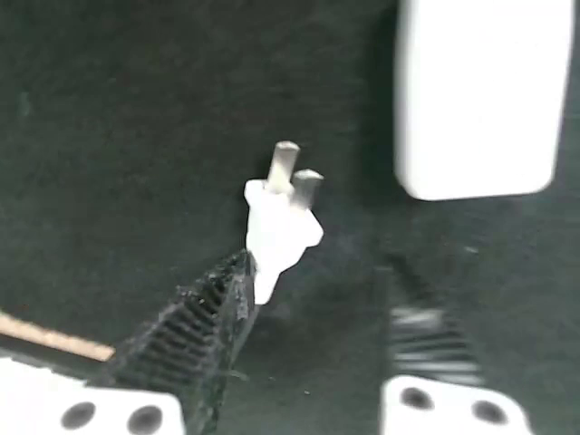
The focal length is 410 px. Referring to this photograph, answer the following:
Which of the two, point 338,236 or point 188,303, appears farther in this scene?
point 338,236

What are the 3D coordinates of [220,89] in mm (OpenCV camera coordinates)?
(-17, -32, 107)

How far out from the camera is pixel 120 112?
109mm

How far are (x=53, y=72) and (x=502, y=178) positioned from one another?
0.113 metres

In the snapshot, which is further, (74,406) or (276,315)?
(276,315)

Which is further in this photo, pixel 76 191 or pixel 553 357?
pixel 553 357

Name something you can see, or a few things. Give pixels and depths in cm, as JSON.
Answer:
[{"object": "small white plug", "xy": [278, 222], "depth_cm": 10.8}]

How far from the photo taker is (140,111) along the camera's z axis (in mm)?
109

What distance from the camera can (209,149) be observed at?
11.4cm

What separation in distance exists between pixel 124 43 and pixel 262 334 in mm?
97

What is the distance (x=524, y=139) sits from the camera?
9.3cm

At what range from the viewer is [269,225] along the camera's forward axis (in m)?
0.109

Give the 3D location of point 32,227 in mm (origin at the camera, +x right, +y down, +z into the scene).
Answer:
(-75, 5, 123)

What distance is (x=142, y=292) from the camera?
0.133m

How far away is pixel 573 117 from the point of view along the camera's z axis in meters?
0.112

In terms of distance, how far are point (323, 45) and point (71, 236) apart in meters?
0.091

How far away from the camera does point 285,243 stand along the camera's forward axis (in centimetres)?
11.0
